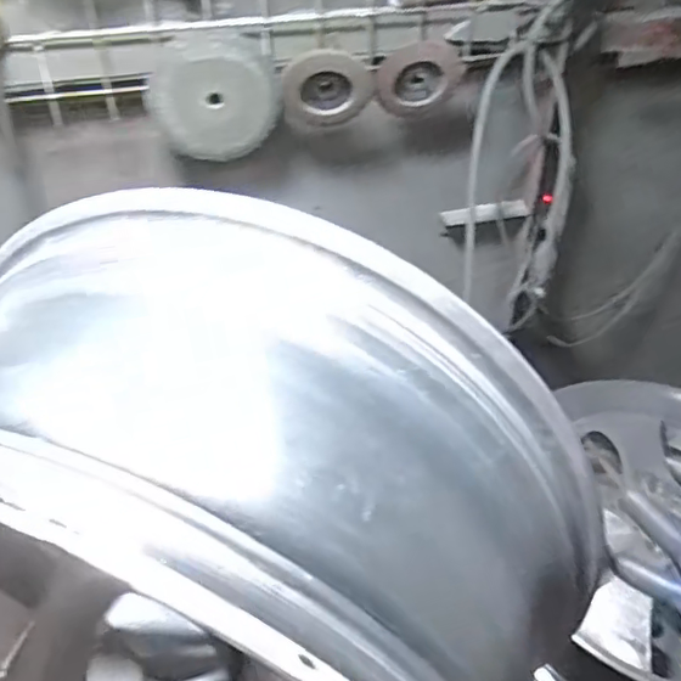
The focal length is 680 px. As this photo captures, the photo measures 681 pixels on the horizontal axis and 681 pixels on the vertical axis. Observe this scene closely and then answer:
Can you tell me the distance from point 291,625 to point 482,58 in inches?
24.97

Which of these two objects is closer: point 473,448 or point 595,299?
point 473,448

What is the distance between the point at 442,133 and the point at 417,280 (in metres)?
0.475

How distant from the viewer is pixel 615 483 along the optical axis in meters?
0.884

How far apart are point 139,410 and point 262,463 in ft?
0.210

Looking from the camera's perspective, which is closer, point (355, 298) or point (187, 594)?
point (187, 594)

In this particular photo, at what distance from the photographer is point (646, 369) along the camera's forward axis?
3.731 feet

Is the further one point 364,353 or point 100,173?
point 100,173

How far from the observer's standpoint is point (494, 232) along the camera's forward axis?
0.870 m

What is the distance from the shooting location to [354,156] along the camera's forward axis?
2.650 feet

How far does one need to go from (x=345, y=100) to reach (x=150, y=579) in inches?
22.66

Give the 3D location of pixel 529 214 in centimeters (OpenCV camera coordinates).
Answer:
(24.2, -16.1, 87.2)

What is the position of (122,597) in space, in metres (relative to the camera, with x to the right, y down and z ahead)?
(-0.066, 0.078, 0.206)

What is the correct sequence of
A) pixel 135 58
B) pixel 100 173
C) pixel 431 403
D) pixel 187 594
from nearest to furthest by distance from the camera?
pixel 187 594
pixel 431 403
pixel 135 58
pixel 100 173

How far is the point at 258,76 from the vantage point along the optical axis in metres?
0.653

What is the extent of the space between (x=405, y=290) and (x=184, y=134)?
38.9 centimetres

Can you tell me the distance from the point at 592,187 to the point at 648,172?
78mm

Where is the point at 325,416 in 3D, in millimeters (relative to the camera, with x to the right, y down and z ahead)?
(-7, 37, 334)

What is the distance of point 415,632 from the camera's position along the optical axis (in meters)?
0.297

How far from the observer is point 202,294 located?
0.364 metres

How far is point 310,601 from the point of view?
244 mm

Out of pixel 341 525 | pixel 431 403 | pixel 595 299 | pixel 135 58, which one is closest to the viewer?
pixel 341 525

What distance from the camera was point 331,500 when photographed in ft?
0.994
